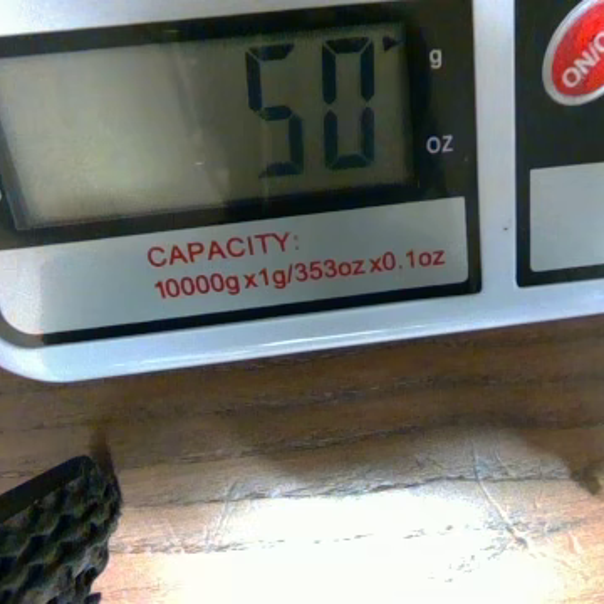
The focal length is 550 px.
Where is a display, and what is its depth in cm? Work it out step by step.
Pixel: (151, 128)
Edges: (2, 144), (408, 106)
Span in the image = sqrt((408 - 2)**2 + (144 - 106)**2) = 408 px
Physical span ~ 5.1 cm
Distance = focal length * physical span / span in the image = 550 * 5.1 / 408 = 6.9 cm
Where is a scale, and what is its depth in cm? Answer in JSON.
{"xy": [222, 182], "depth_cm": 7.1}
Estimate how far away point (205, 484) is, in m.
0.100
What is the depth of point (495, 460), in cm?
10.4
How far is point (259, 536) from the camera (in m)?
0.103
